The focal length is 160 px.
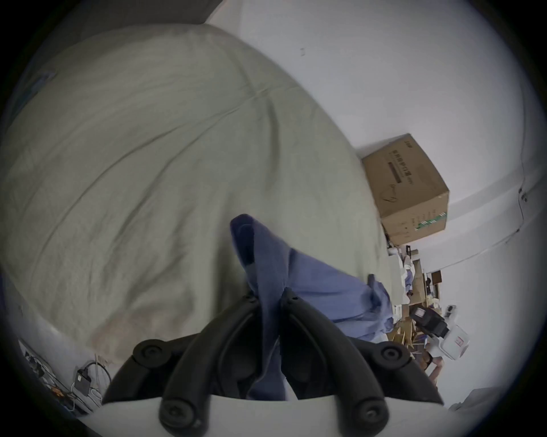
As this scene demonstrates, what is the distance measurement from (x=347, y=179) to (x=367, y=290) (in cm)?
40.3

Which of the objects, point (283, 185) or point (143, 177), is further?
point (283, 185)

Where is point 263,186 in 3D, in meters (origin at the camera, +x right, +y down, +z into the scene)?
(-0.016, -0.047, 0.231)

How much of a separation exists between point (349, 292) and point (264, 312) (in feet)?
0.927

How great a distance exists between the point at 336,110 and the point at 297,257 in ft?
3.664

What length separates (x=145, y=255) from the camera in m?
0.106

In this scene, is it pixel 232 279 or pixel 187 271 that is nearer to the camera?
pixel 187 271

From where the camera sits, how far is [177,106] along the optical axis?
0.538 feet

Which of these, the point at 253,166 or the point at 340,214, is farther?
the point at 340,214

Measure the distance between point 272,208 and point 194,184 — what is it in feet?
0.369

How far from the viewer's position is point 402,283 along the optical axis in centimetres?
63.9

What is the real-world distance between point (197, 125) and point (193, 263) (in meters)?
0.177

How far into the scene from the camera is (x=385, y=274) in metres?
0.613

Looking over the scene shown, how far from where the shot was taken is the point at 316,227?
0.972 ft

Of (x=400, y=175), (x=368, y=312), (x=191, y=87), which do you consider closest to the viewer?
(x=191, y=87)

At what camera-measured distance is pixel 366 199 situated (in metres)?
0.726

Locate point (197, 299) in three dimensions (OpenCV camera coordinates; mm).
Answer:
(-69, 73, 125)

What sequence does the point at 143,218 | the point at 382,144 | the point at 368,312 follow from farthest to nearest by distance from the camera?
the point at 382,144 > the point at 368,312 > the point at 143,218

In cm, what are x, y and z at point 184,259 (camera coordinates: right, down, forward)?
(-8.1, 3.7, 13.0)

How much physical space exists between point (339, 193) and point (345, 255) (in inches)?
7.41

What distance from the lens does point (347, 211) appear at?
17.56 inches

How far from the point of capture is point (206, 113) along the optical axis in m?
0.198

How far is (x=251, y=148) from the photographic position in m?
0.241
